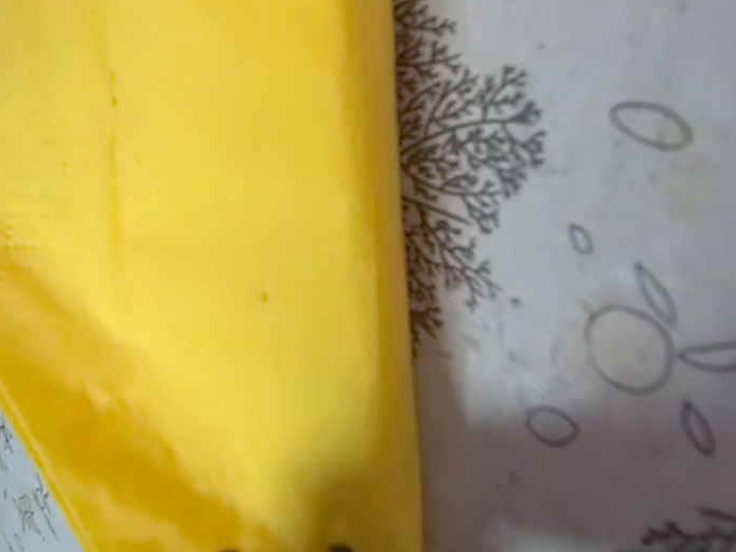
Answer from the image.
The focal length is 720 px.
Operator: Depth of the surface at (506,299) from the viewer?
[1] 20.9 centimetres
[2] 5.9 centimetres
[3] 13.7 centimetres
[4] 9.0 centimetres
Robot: 4
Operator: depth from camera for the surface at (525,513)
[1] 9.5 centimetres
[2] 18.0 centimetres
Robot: 1
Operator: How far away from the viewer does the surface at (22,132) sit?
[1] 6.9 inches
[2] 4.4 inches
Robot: 2
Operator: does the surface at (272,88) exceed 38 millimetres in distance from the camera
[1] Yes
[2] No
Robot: 1
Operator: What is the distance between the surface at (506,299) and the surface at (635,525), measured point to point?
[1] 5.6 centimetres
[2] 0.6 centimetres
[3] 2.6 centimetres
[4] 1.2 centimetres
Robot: 3
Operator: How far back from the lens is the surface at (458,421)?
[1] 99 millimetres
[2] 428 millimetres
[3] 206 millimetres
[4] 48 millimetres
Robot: 1
